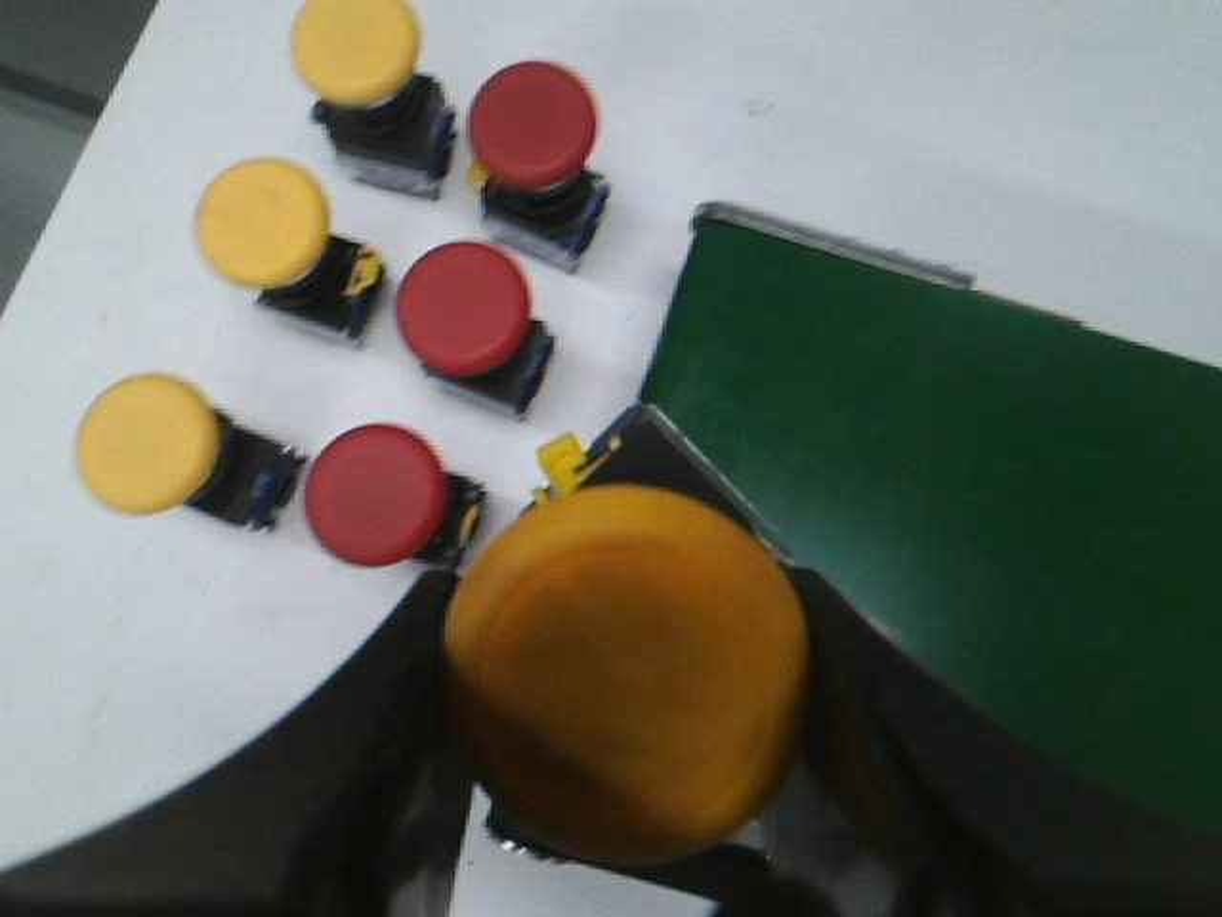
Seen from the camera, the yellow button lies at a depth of 9.5 cm.
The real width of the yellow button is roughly 3.7 cm.
